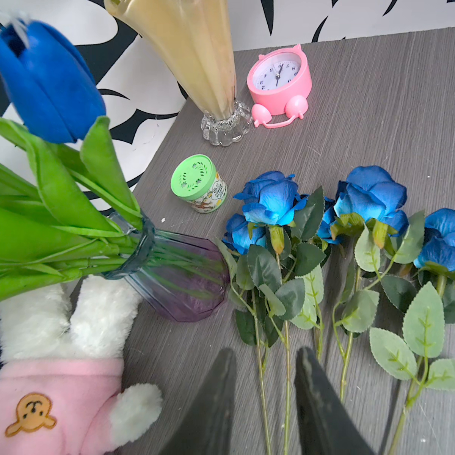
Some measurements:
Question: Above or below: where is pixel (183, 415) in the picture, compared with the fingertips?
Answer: In the picture, pixel (183, 415) is below the fingertips.

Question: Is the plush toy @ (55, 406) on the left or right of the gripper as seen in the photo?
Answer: left

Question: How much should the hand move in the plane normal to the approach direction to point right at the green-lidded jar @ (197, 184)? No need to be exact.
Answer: Move the gripper 9 centimetres to the left and 3 centimetres down.

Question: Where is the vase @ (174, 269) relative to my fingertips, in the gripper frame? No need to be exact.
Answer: The fingertips will meet the vase @ (174, 269) after a gripper-frame move of 8 centimetres to the left, 6 centimetres down and 13 centimetres forward.

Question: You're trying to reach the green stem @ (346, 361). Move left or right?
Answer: The answer is right.

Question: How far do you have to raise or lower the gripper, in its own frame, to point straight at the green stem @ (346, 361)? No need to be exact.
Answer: The TCP, moving up or down in the end effector's frame to center on the green stem @ (346, 361), needs to go 11 centimetres down.

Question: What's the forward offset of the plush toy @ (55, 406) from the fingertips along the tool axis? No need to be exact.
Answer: I'd say 8 centimetres.

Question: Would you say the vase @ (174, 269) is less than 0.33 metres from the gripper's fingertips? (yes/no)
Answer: yes

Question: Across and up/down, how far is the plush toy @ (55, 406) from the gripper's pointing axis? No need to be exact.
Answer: Aligning the claw with the plush toy @ (55, 406) in the tool frame takes 20 centimetres to the left and 18 centimetres down.

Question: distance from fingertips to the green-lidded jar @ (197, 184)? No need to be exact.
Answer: That's about 29 centimetres.

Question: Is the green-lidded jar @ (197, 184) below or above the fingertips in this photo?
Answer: In the photo, the green-lidded jar @ (197, 184) is above the fingertips.

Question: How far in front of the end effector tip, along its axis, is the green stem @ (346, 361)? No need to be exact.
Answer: The green stem @ (346, 361): 8 centimetres.

